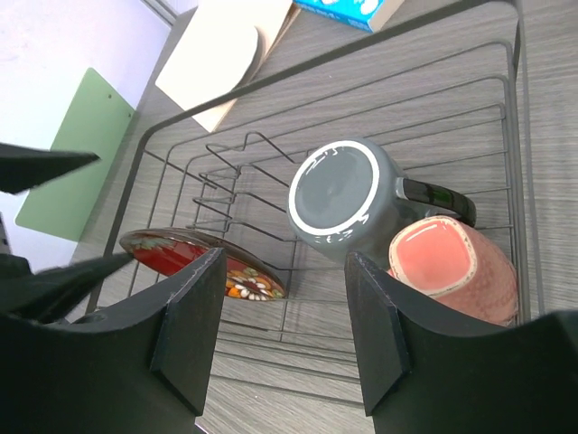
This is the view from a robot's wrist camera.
### distance from camera to the pink mug at pixel (449, 262)?
17.7 centimetres

### What's the depth of the point at (355, 420) in this frame?
28.4 centimetres

### The grey mug at pixel (334, 194) is how far from the camera?
23.7 centimetres

### If you measured from the camera, would the point at (236, 259) or the point at (411, 154) be closer?
the point at (236, 259)

### Which is nearer to the camera, would you say: the point at (122, 308) or the point at (270, 414)?
the point at (122, 308)

### What's the depth of the point at (243, 366) in this frame?
36.8 centimetres

### How far from the camera would you say the point at (484, 204) is?
28.5 centimetres

